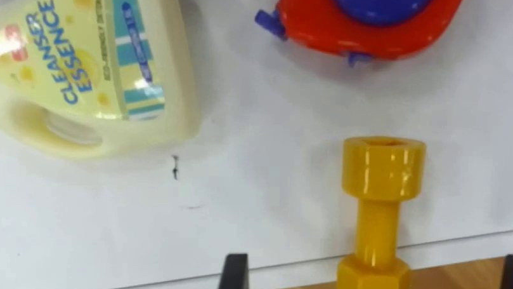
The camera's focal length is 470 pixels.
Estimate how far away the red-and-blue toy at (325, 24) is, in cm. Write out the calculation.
Real span ≈ 6.1 cm
Edges: (258, 24), (448, 24)
Span in pixels = 448 - 258 = 190 px
Distance = focal length · real span / span in pixels = 470 · 6.1 / 190 = 15.1 cm
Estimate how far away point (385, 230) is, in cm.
17.1
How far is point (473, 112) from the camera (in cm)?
17.9
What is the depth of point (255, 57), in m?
0.176
